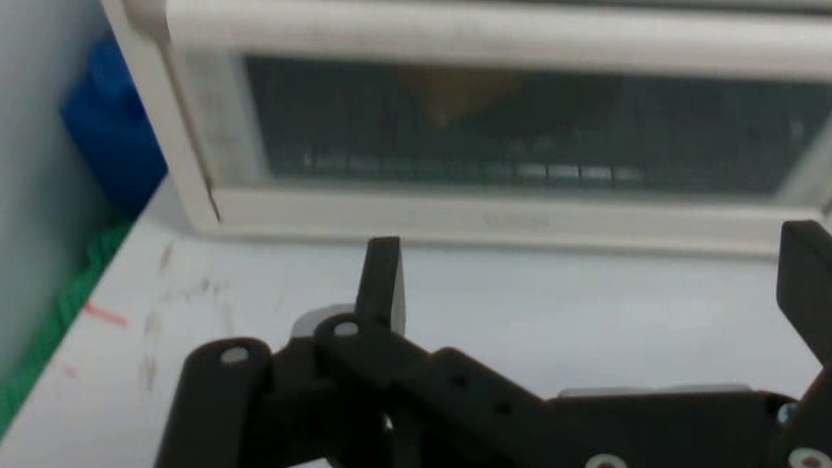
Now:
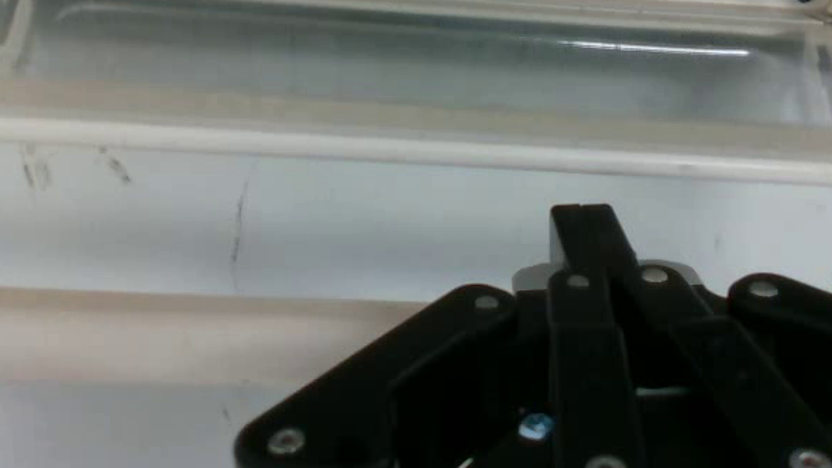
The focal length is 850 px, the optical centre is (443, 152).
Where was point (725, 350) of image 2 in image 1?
on the gripper
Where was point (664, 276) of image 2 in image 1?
on the gripper
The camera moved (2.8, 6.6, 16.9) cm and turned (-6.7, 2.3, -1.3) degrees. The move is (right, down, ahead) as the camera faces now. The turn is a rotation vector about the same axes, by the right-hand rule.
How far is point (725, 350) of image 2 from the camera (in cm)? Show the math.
Match in image 1: it moves with the camera, so can't triangulate
Depth ≈ 11.7 cm
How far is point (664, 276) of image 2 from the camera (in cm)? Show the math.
Match in image 1: it moves with the camera, so can't triangulate
Depth ≈ 14.8 cm
